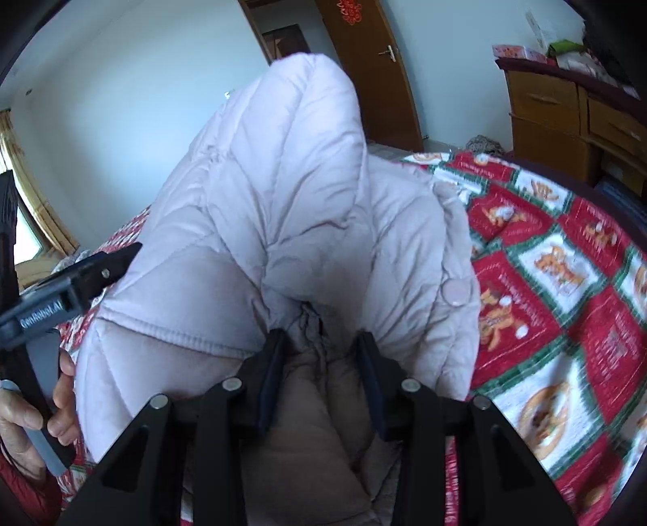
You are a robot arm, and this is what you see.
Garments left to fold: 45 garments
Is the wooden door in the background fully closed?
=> No, the door is standing open.
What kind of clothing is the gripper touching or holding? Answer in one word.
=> Jacket
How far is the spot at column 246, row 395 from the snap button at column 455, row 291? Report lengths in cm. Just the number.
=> 10.5
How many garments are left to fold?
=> 45 garments
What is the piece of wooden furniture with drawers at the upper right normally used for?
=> It is normally used for storing things in its drawers.
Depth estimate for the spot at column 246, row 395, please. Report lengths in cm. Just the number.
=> 7.4
